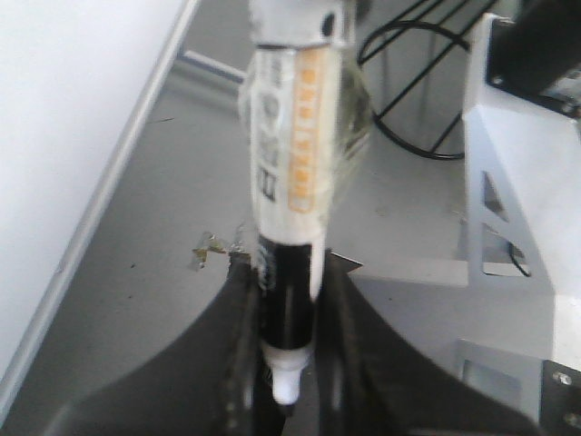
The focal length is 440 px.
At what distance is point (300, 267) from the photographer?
0.10 m

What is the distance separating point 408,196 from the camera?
1.22m

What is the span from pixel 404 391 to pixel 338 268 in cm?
5.3

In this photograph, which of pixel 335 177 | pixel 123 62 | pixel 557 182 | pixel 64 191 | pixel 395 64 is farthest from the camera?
pixel 395 64

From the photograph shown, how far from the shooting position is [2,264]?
0.30 meters

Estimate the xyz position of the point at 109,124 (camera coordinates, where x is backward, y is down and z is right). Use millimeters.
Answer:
(-373, -61, -151)

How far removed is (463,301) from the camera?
55.1 centimetres

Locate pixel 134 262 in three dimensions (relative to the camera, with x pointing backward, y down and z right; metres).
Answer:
(-0.985, 0.143, -0.345)

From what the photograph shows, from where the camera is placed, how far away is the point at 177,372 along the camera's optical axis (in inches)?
2.68

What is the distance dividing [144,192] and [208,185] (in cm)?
14.7

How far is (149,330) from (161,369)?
0.95 meters

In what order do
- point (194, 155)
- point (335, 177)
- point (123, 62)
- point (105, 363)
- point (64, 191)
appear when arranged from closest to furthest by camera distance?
point (335, 177)
point (64, 191)
point (123, 62)
point (105, 363)
point (194, 155)

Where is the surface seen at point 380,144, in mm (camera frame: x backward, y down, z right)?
(-1252, -149, 252)

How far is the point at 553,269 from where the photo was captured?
44.1cm

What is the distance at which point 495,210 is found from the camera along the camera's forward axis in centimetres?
45.3

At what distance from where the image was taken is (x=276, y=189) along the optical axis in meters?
0.10

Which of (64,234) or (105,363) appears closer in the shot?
(64,234)

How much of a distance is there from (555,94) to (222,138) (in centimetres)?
83.6

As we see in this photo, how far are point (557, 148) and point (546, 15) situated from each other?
12.5cm

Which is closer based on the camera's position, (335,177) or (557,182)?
(335,177)

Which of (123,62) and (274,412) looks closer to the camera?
(274,412)

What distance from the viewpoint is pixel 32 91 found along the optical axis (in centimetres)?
30.6

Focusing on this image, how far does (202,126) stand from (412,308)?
0.72 metres
